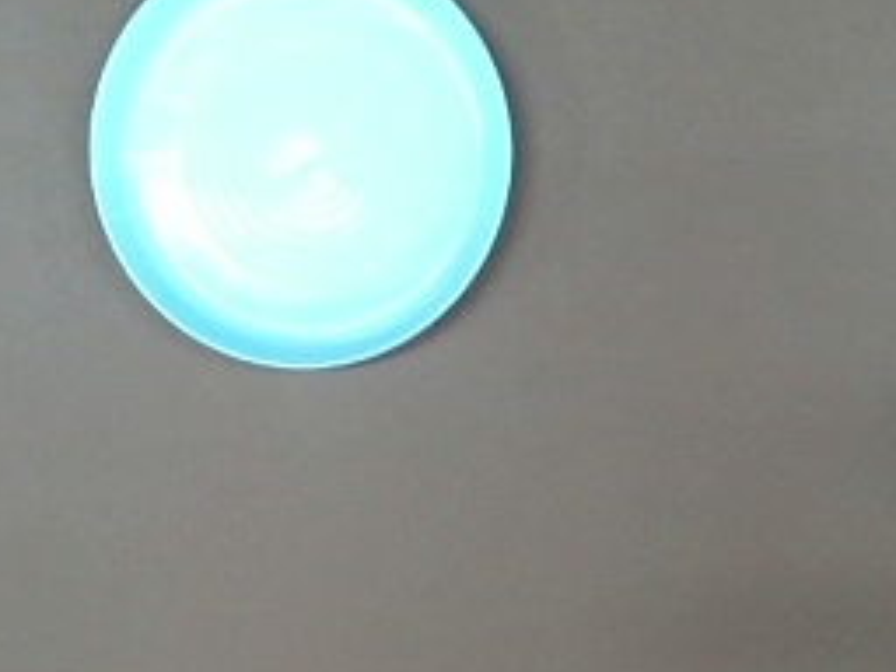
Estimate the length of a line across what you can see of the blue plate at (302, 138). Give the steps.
True span ≈ 18.4 cm
Edge pixels: (92, 150), (509, 150)
Span in the image = 509 - 92 = 417 px
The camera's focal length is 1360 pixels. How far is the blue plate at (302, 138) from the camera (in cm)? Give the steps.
Depth = focal length * true span / span in the image = 1360 * 18.4 / 417 = 60.0 cm
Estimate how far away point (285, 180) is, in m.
0.604
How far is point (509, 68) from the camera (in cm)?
59.8
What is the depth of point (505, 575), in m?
0.634
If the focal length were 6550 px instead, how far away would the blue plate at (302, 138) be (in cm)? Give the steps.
Depth = focal length * true span / span in the image = 6550 * 18.4 / 417 = 289.0 cm
